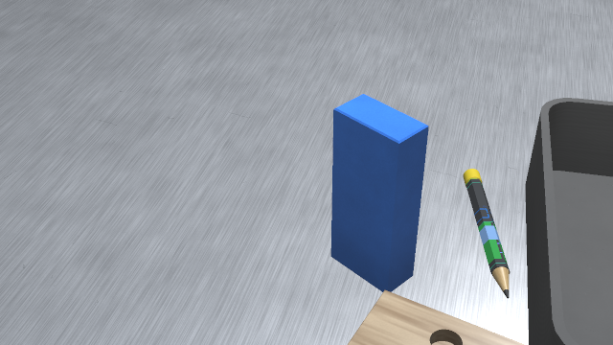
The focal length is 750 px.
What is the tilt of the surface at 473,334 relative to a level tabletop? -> 0°.
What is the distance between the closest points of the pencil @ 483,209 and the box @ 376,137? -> 4.1 centimetres.
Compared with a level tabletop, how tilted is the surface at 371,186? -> 90°.
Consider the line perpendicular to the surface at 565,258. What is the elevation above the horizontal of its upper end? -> 90°.
